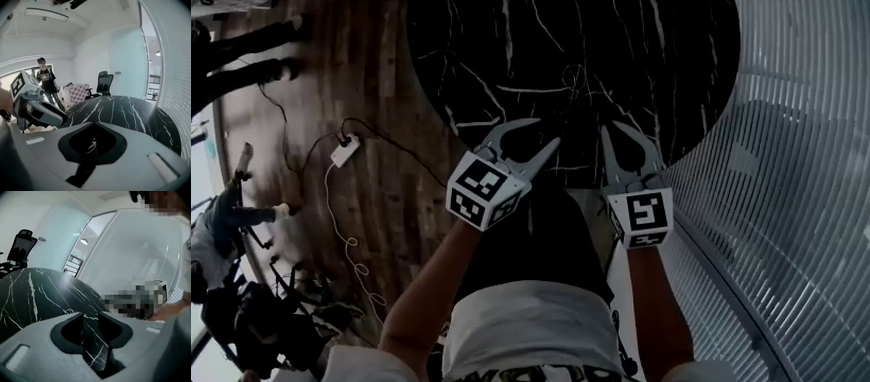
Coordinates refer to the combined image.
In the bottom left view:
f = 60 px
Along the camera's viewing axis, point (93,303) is 42.2 cm out.
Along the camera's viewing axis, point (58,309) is 21.6 cm out.
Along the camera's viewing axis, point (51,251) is 106.4 cm out.
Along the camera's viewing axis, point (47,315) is 16.3 cm out.
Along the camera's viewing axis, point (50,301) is 22.1 cm out.
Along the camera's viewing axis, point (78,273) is 96.3 cm out.
